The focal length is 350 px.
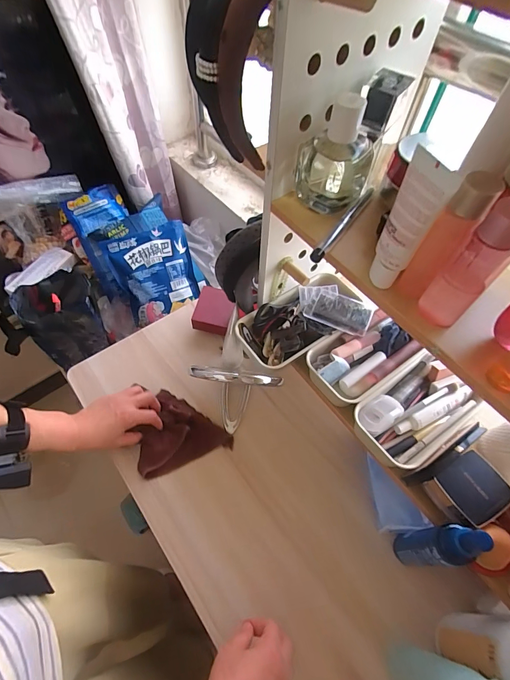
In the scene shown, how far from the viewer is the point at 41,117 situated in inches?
49.46

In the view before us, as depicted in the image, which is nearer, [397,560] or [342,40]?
[342,40]

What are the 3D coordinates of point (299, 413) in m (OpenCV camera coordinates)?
(0.072, 0.125, 0.586)

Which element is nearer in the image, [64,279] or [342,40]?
[342,40]

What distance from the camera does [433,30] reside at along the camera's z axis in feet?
1.272

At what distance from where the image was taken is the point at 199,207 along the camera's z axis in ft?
3.267

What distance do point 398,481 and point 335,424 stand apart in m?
0.132

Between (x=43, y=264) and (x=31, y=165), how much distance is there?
215mm

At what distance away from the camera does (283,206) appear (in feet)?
1.306

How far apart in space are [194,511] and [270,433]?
17.1 centimetres

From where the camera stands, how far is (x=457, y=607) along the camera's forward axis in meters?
0.453

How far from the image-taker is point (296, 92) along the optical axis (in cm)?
32.9

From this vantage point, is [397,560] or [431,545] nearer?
[431,545]

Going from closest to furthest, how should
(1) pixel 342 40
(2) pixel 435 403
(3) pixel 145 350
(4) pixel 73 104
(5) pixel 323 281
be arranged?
(1) pixel 342 40
(2) pixel 435 403
(5) pixel 323 281
(3) pixel 145 350
(4) pixel 73 104

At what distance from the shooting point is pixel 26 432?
0.406m

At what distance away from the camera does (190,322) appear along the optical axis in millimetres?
675

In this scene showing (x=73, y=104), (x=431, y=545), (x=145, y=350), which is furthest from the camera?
(x=73, y=104)

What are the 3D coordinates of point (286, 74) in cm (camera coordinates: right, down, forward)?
(2.5, -22.2, 31.2)

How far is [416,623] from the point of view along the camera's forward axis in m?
0.443

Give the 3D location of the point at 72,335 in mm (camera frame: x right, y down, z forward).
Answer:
(-382, -7, 712)

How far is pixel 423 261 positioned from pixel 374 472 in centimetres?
34.5

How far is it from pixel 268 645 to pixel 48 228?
0.930 metres

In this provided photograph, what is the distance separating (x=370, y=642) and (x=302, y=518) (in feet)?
0.537
